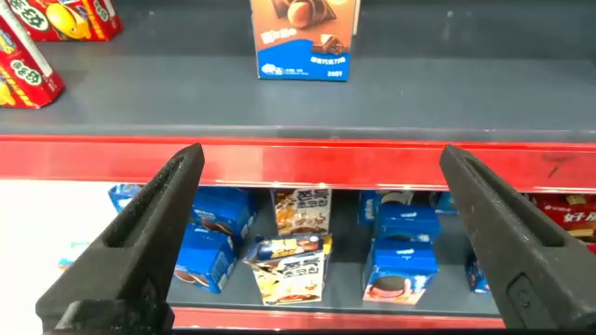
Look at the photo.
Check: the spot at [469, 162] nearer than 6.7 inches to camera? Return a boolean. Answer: True
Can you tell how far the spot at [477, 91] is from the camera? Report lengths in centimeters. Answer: Approximately 26.7 centimeters.
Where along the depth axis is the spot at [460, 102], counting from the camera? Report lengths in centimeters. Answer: Estimated at 25.6 centimeters.
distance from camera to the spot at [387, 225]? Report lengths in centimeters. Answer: Approximately 50.0 centimeters.
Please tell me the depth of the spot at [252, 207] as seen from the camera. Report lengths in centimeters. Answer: 63.2 centimeters or so.
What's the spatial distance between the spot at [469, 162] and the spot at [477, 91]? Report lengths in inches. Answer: 7.7 inches
